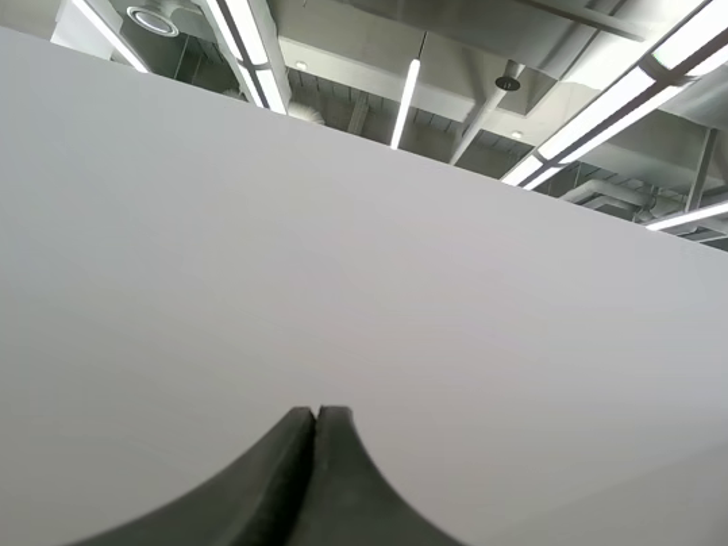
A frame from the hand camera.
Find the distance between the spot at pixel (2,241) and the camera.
50 centimeters
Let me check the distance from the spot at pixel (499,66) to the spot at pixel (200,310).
396 centimeters
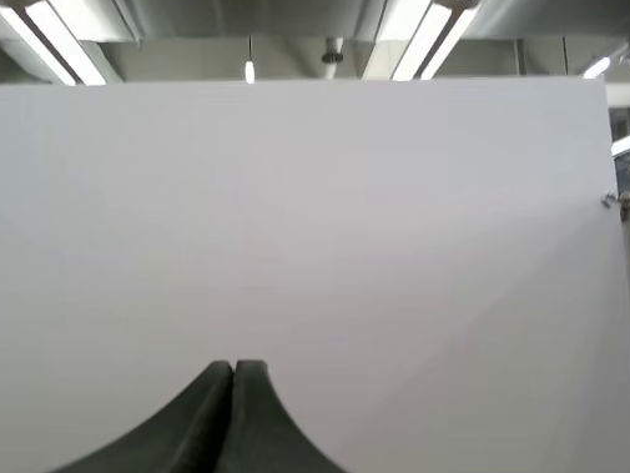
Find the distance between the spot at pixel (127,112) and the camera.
54 centimeters
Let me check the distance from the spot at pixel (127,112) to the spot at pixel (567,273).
54 centimeters
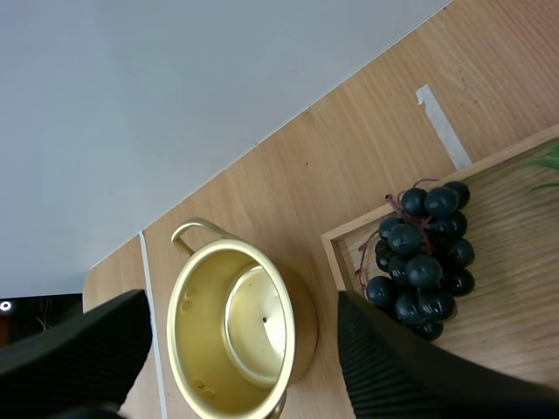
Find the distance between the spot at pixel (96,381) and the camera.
8 centimeters
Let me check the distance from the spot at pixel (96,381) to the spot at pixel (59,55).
25 centimeters
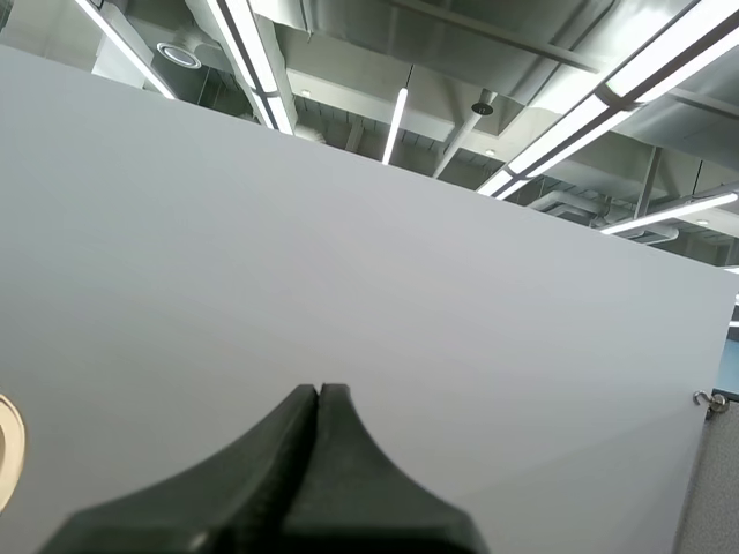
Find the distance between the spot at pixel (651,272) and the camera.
51 centimeters
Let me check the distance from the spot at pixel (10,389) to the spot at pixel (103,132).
30 centimeters
